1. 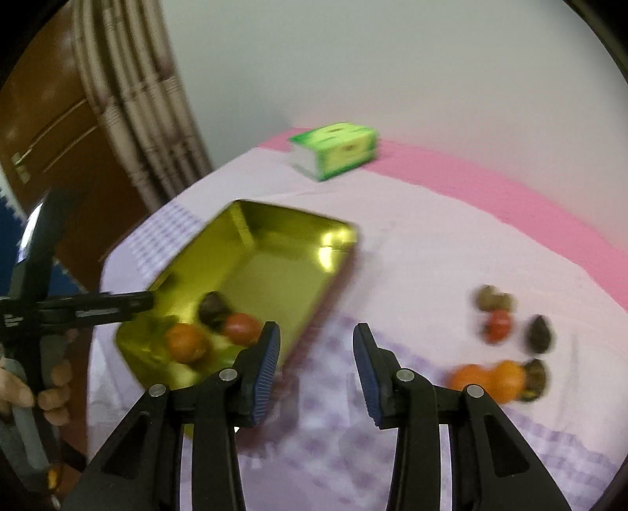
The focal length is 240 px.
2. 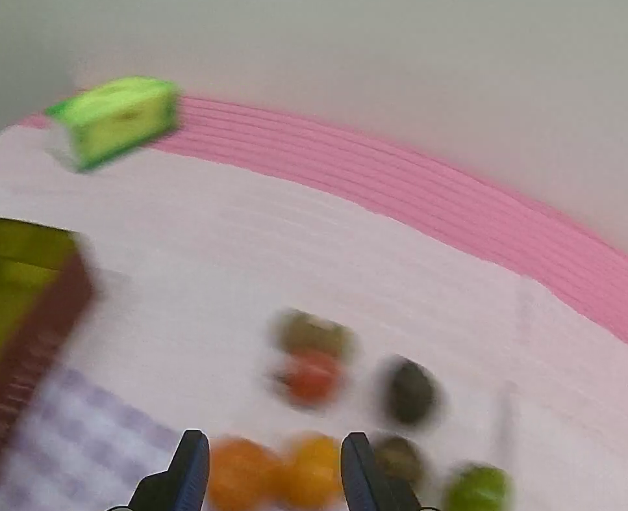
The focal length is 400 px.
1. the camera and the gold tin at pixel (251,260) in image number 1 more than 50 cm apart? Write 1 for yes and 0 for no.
0
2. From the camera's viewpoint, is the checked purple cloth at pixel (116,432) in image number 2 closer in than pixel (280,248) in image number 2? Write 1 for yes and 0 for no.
1
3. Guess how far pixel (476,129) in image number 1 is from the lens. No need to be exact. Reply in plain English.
32 cm, roughly.
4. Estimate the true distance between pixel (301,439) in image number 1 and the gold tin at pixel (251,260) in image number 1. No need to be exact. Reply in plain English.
Close to 21 cm.
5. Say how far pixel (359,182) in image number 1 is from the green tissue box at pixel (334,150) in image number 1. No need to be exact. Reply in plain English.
That's roughly 7 cm.
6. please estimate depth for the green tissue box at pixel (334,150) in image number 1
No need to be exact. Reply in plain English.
Looks like 36 cm.
